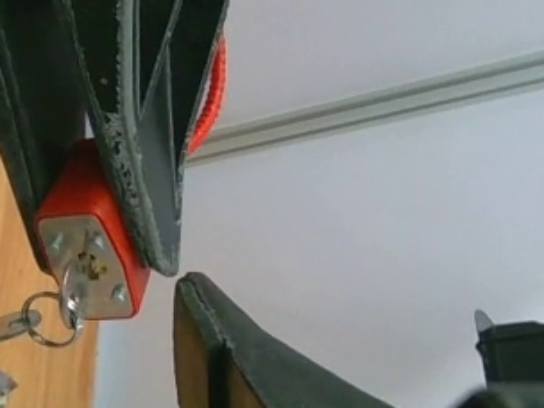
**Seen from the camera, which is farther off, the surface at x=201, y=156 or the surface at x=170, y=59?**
surface at x=201, y=156

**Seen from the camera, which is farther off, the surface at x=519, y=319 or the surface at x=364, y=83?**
surface at x=364, y=83

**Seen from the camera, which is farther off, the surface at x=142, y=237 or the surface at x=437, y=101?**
surface at x=437, y=101

